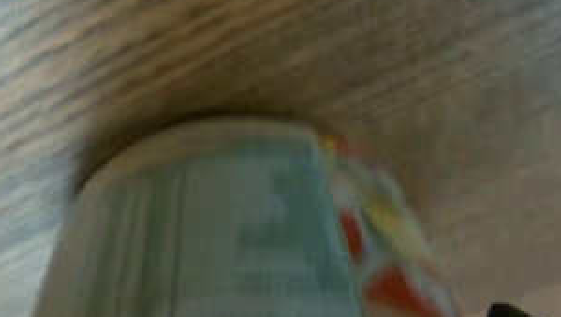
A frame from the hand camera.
Q1. Which of these two is further from the camera: pixel (107,290), pixel (298,93)?
A1. Pixel (298,93) is further away.

Q2. I want to know how far pixel (348,17) is from the camera.
A2. I'd estimate 96 millimetres.

Q3. Find the distance between pixel (45,76) and the camera.
A3. Maybe 97 millimetres.

Q4. what depth is pixel (473,131) at
A4. Somewhere near 111 millimetres.

